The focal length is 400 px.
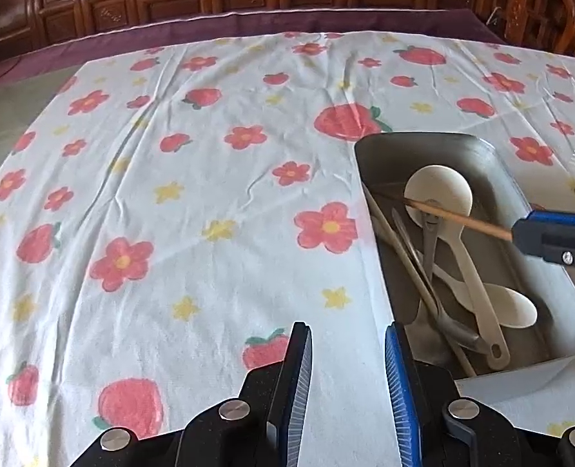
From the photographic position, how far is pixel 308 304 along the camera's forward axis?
26.7 cm

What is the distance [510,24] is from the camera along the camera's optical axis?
892mm

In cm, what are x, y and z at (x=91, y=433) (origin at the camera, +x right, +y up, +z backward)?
(-13.0, -12.4, -20.8)

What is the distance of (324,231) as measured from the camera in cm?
31.0

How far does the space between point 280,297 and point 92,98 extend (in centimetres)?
45.1

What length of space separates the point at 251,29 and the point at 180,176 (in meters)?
0.775

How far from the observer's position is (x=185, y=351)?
247 millimetres

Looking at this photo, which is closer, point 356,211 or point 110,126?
point 356,211

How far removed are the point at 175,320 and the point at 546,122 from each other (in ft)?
1.578

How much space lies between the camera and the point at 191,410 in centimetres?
21.9

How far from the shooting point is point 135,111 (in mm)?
470

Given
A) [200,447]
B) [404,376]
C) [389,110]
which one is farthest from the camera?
[389,110]

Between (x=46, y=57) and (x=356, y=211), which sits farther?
(x=46, y=57)

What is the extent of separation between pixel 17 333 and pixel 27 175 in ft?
0.744

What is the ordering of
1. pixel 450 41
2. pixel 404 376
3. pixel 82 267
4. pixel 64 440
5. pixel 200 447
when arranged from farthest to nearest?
pixel 450 41 → pixel 82 267 → pixel 64 440 → pixel 404 376 → pixel 200 447

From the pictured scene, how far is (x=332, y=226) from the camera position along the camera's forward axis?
31.3 cm

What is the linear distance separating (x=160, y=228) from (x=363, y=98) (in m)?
0.283

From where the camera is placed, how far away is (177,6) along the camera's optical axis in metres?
1.129

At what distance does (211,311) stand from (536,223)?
208 mm

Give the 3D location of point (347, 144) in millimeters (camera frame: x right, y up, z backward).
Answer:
(59, 89, -388)

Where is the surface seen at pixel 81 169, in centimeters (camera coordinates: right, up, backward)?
(-23.1, 6.9, -39.4)

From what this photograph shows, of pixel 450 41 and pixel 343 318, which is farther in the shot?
pixel 450 41

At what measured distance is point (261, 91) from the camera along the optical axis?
478 millimetres
